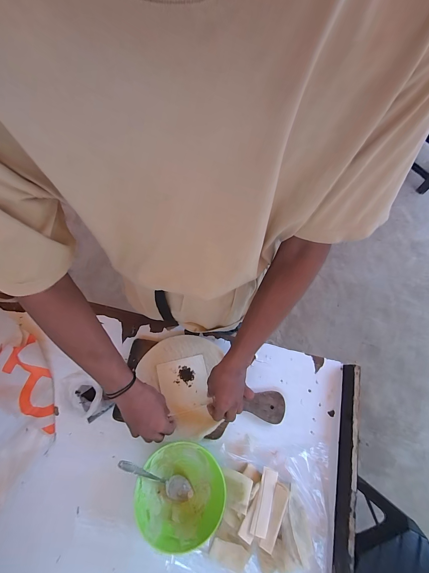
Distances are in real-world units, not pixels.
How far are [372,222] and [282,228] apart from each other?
0.11m

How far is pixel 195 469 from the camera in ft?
1.59

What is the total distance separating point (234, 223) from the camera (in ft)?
0.88

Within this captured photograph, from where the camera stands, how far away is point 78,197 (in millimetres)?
231

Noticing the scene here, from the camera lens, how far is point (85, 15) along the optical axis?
0.14m

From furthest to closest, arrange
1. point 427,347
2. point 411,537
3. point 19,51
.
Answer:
point 427,347
point 411,537
point 19,51

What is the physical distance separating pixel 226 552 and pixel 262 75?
66.8cm

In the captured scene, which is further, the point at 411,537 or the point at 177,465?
the point at 411,537

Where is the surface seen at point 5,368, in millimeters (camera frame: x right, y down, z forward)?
(-415, 163, 505)

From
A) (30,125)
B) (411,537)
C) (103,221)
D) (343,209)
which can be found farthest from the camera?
(411,537)

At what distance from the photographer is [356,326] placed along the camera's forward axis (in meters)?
1.44

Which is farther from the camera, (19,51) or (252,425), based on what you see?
(252,425)

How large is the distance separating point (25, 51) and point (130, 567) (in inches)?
27.28

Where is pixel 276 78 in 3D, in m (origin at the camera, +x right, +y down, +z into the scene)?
(0.043, -0.144, 0.176)

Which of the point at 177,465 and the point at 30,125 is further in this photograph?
the point at 177,465

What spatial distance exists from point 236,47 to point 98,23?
0.08m

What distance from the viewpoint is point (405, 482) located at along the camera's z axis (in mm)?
1123

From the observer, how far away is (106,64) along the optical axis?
0.521ft

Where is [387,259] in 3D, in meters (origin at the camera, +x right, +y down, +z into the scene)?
(1.138, -0.177, 1.665)

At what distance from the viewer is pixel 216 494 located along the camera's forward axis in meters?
0.44

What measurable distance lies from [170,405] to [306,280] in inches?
14.57

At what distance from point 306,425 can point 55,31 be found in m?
0.66

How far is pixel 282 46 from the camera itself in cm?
16.2
